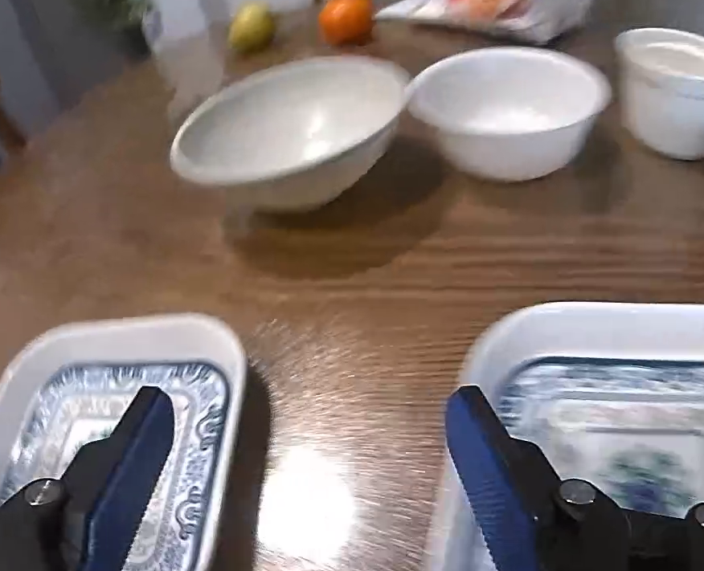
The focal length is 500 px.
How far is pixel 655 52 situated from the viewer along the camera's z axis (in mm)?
273

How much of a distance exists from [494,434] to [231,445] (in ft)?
0.413

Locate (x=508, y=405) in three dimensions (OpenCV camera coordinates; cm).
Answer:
(6.1, 4.6, 18.2)

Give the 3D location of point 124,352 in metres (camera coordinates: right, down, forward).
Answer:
(-0.119, 0.036, 0.240)

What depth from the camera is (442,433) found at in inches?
7.33

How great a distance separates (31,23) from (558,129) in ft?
4.409

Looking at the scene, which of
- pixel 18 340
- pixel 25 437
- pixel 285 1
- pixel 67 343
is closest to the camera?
pixel 25 437

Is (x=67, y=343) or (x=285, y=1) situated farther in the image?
(x=285, y=1)

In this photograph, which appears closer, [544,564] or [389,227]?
[544,564]

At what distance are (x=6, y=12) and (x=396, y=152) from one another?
4.074ft

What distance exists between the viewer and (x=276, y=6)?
1.419 meters

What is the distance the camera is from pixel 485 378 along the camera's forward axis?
0.180 meters

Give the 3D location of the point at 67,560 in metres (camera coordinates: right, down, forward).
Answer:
(-0.044, 0.045, 0.060)

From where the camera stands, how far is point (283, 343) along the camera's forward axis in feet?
0.769

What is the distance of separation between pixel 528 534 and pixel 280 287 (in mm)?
207

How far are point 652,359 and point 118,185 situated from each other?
407 millimetres

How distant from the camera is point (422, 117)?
0.850 ft

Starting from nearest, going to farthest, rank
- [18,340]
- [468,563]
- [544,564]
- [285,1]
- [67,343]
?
[544,564], [468,563], [67,343], [18,340], [285,1]

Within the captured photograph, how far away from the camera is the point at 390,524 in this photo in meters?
0.164

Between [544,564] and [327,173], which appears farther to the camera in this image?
[327,173]

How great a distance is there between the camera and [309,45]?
53.2 centimetres

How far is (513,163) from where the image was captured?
0.261m

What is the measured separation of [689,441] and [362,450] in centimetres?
13.1
